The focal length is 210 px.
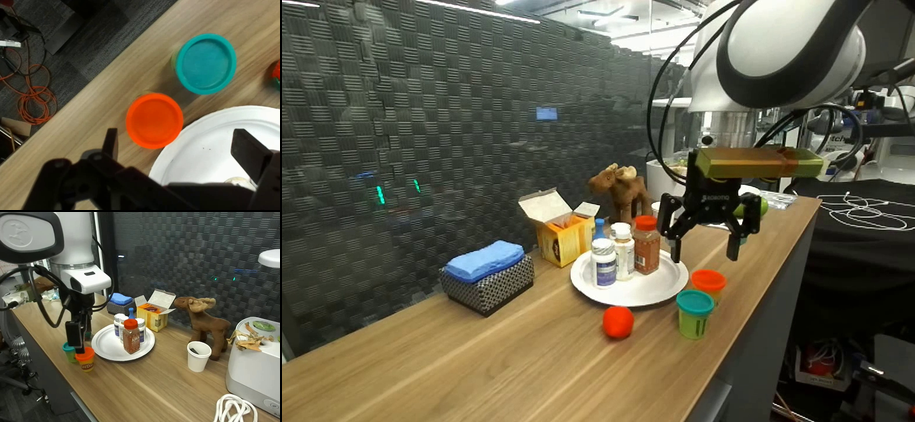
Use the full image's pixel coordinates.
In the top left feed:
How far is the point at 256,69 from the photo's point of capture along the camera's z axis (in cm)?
24.2

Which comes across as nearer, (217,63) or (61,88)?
(217,63)

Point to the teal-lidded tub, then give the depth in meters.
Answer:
(206, 64), 0.185 meters

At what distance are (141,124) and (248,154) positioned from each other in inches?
3.49

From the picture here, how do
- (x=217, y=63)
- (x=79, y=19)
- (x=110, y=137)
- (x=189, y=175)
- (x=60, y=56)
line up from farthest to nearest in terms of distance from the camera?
1. (x=60, y=56)
2. (x=79, y=19)
3. (x=189, y=175)
4. (x=217, y=63)
5. (x=110, y=137)

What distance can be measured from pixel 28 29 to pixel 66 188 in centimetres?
42.4

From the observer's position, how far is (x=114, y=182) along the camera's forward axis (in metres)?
0.091

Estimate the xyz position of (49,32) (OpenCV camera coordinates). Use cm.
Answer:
(-51.3, -40.9, 120.8)

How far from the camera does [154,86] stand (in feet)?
0.778

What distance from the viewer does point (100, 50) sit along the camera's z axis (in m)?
1.254

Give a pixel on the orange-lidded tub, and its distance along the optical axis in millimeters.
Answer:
(154,120), 193 millimeters

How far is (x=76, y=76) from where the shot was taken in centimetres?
128.2

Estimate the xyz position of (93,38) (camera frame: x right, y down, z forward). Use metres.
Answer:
(-0.271, -0.384, 1.234)

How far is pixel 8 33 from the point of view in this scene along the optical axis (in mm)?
359

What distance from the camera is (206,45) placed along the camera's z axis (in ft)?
0.591

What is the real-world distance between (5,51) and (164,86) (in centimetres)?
129.5

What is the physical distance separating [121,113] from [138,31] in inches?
42.84

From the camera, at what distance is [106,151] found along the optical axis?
0.124m

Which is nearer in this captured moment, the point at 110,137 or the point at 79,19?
the point at 110,137
